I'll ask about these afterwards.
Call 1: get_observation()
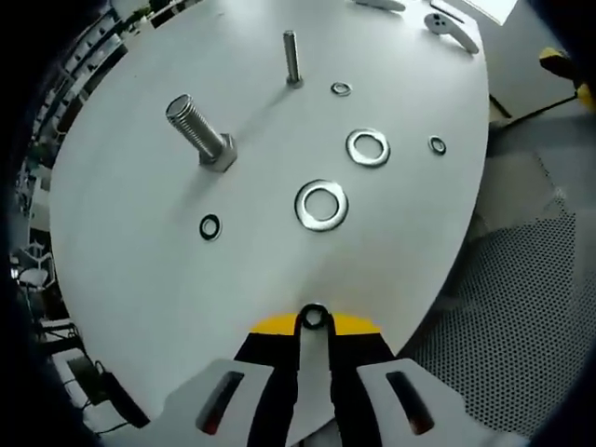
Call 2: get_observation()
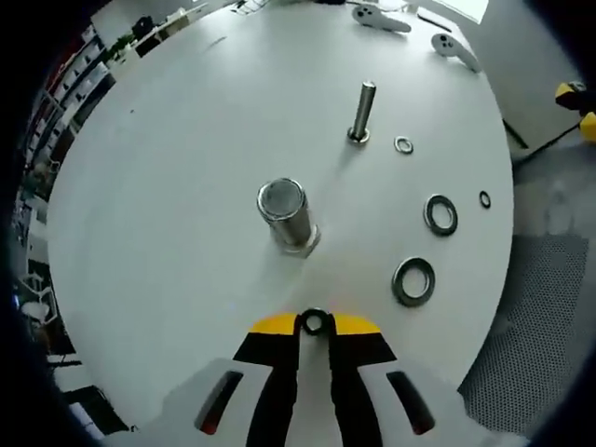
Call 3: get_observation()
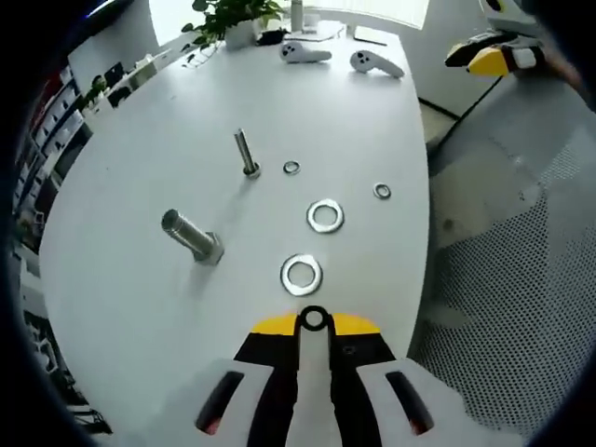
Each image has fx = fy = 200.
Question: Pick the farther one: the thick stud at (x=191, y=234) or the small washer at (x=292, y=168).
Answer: small washer

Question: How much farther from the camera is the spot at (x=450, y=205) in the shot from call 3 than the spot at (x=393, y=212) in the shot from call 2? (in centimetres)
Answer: 6.0

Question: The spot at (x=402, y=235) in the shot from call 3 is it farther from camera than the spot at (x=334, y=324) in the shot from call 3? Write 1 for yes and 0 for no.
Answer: 1

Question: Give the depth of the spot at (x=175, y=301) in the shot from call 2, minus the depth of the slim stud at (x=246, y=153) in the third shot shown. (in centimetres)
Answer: -5.6

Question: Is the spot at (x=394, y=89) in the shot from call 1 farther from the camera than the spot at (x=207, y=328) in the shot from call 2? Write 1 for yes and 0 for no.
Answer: 1

